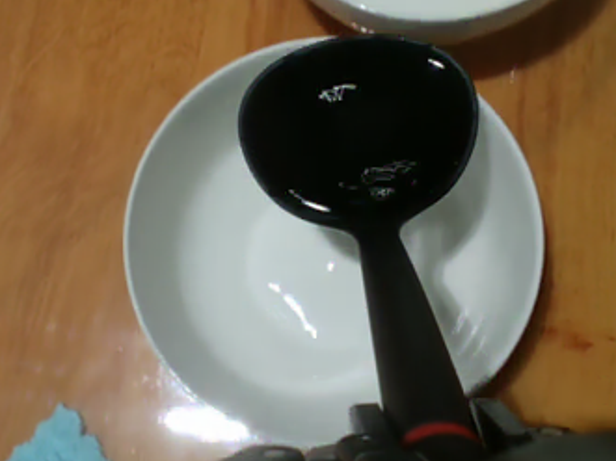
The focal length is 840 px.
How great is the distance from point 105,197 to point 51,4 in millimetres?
123

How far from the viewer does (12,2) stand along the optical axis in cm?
49.0

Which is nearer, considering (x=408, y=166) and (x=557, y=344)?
(x=408, y=166)

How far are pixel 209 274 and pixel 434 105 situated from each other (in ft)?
0.575

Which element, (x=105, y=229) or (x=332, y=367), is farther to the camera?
(x=105, y=229)

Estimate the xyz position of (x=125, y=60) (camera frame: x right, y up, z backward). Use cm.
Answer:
(-10.4, 9.7, -47.8)

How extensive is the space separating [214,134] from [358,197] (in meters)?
0.146

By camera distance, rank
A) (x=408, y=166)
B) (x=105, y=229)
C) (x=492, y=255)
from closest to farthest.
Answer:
(x=408, y=166) → (x=492, y=255) → (x=105, y=229)

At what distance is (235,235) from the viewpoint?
1.420 ft

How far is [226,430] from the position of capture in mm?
430

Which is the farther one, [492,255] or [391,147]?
[492,255]

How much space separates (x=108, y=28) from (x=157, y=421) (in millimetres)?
224

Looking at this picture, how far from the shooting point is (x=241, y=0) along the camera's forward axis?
1.578 feet

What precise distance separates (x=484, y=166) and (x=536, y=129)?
0.079 metres

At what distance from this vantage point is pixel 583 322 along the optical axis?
0.430 m

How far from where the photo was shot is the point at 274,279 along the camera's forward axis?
1.415ft

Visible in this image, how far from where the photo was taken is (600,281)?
434 mm

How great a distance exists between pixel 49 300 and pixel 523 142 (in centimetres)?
26.8

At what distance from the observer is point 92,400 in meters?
0.438

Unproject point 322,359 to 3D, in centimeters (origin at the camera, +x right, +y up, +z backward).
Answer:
(0.7, -6.5, -42.0)

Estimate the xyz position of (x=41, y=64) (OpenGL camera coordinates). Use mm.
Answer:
(-153, 96, -481)

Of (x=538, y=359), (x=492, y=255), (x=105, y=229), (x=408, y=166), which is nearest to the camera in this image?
(x=408, y=166)

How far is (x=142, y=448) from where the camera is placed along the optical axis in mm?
431
